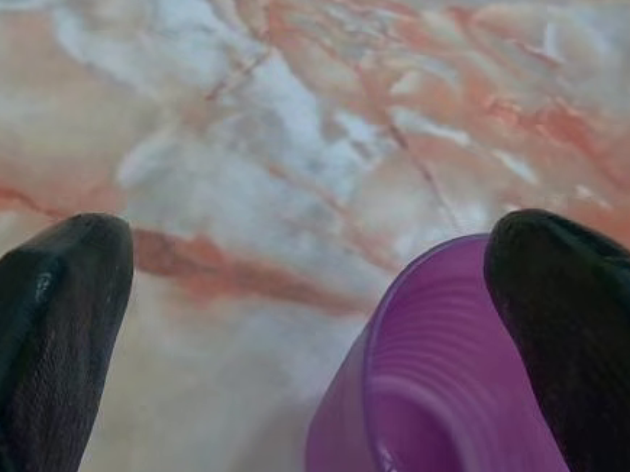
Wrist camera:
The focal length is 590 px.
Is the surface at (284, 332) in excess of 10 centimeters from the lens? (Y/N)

Y

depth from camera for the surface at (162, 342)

17.0 centimeters

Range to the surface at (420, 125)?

24.6 centimeters

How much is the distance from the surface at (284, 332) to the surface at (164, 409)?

4.2 centimeters

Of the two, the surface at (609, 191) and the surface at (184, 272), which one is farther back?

The surface at (609, 191)

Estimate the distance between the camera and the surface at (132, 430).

15.6 centimeters

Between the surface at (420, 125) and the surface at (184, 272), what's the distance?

12.1 centimeters

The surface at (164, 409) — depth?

16.1 centimeters

